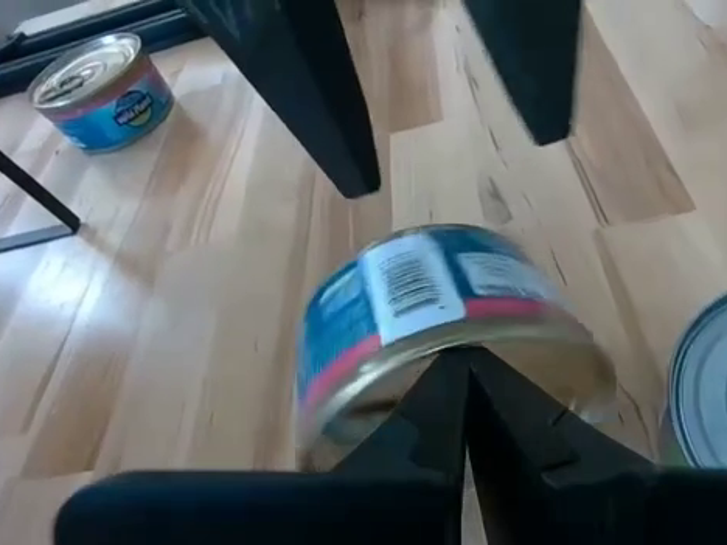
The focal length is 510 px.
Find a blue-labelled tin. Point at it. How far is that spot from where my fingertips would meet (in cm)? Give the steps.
Where the fingertips would meet: at (469, 372), depth ≈ 11.0 cm
Blue-labelled tin: at (100, 92), depth ≈ 33.1 cm
Ahead = object depth - fingertip depth = 33.1 - 11.0 = 22.1 cm
Right of the fingertips ≈ -22.5 cm
Down from the fingertips ≈ -14.7 cm
Total distance = sqrt(ahead^2 + right^2 + down^2) = sqrt(22.1^2 + (-22.5)^2 + (-14.7)^2) = 34.8 cm
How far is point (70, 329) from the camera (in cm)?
26.0
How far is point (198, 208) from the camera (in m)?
0.294
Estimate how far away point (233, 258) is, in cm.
26.2
